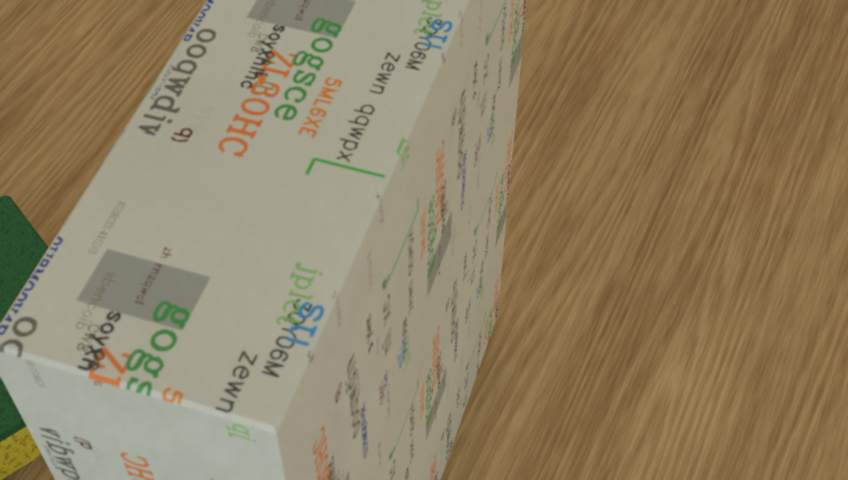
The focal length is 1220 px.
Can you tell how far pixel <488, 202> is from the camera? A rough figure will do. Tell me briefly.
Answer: Estimated at 347 millimetres.
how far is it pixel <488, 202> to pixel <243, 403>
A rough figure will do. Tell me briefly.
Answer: Just about 168 millimetres.
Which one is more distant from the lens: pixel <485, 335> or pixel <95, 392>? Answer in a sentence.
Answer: Pixel <485, 335> is farther.
